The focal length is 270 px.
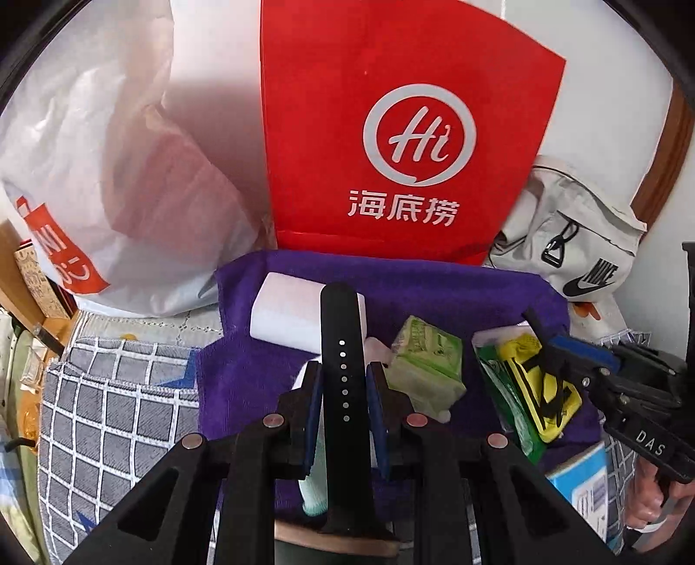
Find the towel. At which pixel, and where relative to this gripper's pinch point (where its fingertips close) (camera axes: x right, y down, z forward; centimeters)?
(435, 287), offset (9.4, -5.0, 13.0)

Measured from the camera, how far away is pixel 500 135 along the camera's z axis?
0.150 metres

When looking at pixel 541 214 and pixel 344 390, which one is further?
pixel 541 214

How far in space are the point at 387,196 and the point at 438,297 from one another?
0.117m

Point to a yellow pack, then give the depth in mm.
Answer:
[539, 387], 187 mm

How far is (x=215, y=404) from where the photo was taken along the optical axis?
0.158m

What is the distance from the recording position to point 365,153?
172mm

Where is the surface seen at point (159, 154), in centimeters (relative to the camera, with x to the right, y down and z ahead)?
(-11.6, -9.4, 12.0)

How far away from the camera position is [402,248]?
249mm

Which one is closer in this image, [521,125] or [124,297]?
[521,125]

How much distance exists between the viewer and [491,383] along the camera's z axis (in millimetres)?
200

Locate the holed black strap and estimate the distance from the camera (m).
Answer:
(343, 348), 0.128 m

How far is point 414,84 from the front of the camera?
0.126 meters

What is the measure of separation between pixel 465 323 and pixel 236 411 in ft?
0.732

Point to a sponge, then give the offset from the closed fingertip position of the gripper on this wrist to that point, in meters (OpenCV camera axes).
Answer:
[287,317], offset (-0.037, -0.024, 0.047)

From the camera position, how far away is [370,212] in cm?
21.6

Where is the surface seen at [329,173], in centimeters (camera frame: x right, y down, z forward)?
(-1.0, -9.8, 18.7)

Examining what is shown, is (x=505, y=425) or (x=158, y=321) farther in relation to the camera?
(x=158, y=321)

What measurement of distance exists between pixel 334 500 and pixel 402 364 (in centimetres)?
9.9

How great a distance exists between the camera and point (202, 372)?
0.538ft

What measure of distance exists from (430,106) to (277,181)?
130 millimetres

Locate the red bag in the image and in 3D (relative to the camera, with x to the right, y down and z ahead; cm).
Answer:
[391, 131], at (3.4, -11.9, 15.7)
